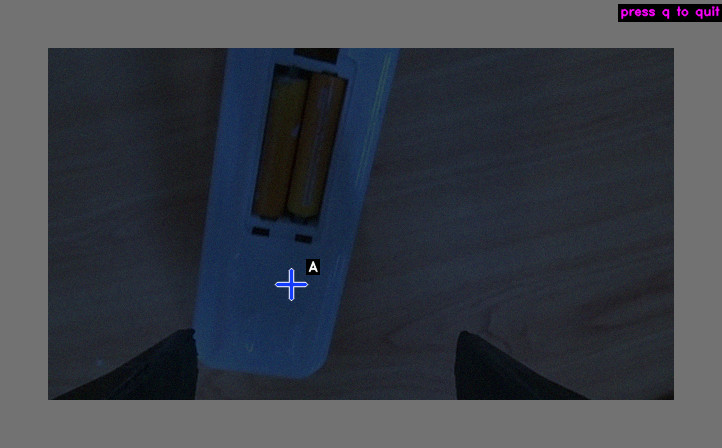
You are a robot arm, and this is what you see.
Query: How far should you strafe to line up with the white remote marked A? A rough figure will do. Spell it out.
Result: Eleven millimetres to the left
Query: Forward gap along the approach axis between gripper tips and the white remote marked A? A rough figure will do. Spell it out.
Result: Twenty-seven millimetres
